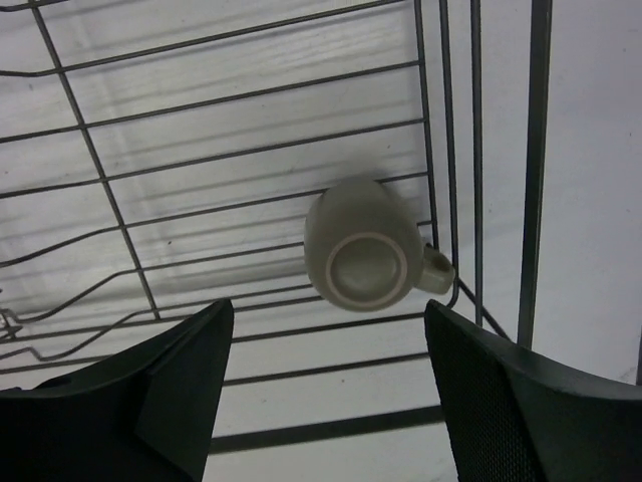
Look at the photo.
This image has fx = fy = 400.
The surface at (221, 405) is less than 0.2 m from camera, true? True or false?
false

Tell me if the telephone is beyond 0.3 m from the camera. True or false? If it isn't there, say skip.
skip

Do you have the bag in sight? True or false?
false

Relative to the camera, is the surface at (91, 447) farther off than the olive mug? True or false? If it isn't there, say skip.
false

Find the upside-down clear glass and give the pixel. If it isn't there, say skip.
skip

